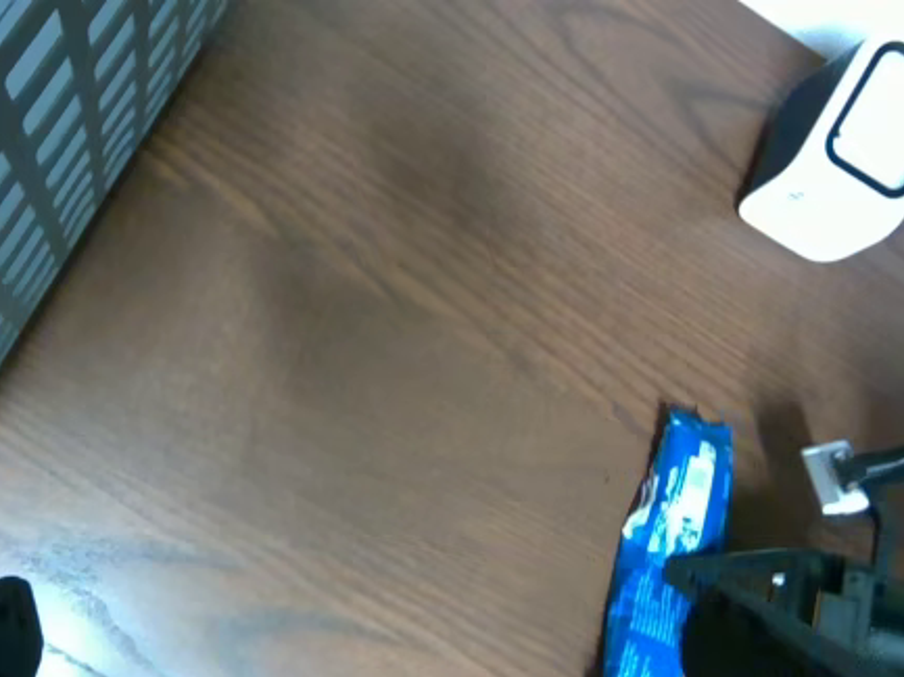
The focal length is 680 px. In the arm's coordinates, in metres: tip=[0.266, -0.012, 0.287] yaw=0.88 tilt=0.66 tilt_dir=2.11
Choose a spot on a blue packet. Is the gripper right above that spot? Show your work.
Blue packet: at (675, 523)
Going straight down, the gripper lands at: (220, 516)
Offset right in the image: about 0.282 m
Offset up in the image: about -0.005 m
Image right, in the arm's axes = (cos(yaw), sin(yaw)) = (cos(0.88), sin(0.88)) = (0.637, 0.771)
Image up, in the arm's axes = (-sin(yaw), cos(yaw)) = (-0.771, 0.637)
Move = offset right * image right + offset up * image up = 0.282 * (0.637, 0.771) + (-0.005) * (-0.771, 0.637) = (0.183, 0.214) m
Target = tip + move = (0.266, -0.012) + (0.183, 0.214) = (0.449, 0.202) m
Length of the move = sqrt(0.183^2 + 0.214^2) = 0.282 m
Lined up (within 0.02 m)? 0.282 >= 0.02, so no
